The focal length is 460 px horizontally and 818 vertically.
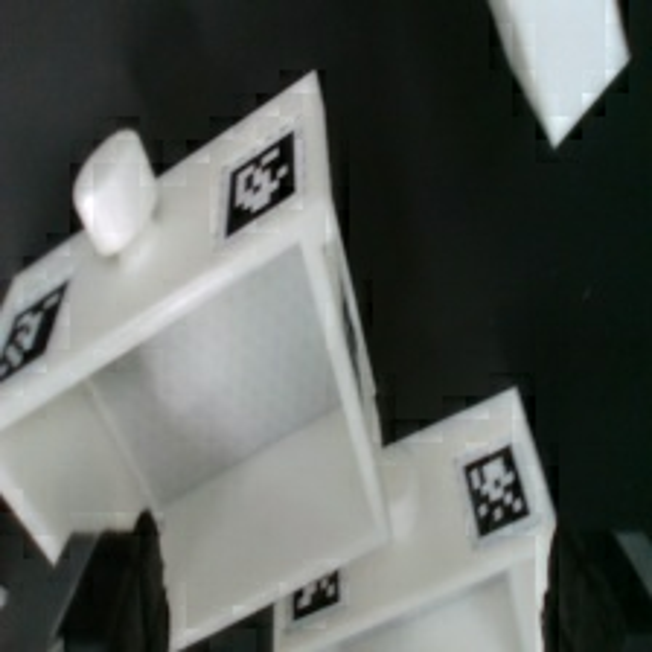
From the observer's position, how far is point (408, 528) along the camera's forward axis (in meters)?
0.177

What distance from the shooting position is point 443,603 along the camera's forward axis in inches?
9.89

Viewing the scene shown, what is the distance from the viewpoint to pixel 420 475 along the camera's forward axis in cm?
19.7

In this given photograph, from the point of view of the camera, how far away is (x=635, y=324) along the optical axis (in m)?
0.196

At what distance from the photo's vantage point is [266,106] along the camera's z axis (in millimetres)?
143

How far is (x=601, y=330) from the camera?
0.195 metres

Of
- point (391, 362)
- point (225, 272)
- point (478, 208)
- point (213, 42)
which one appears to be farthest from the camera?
point (391, 362)

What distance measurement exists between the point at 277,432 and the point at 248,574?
0.036 m

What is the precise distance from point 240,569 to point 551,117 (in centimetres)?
13.5

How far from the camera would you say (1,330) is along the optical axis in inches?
5.51

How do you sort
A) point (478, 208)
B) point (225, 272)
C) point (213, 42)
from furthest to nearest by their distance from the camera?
point (478, 208) > point (213, 42) > point (225, 272)

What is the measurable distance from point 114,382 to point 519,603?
7.57 inches

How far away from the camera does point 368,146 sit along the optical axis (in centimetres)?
15.3

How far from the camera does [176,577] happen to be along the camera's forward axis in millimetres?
184

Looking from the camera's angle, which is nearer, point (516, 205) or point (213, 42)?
point (213, 42)

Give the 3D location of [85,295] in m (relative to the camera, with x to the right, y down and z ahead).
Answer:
(-0.069, -0.004, 0.130)

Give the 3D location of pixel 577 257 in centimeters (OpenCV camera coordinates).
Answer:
(9.6, -1.4, 17.9)

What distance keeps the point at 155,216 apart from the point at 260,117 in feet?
0.116

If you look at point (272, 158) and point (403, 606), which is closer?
point (272, 158)

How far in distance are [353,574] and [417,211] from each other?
0.086 metres

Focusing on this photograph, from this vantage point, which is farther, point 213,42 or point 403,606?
point 403,606

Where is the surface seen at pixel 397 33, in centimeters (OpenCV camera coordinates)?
(2.0, -4.9, 14.0)

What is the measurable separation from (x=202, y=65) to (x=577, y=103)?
10.4 centimetres
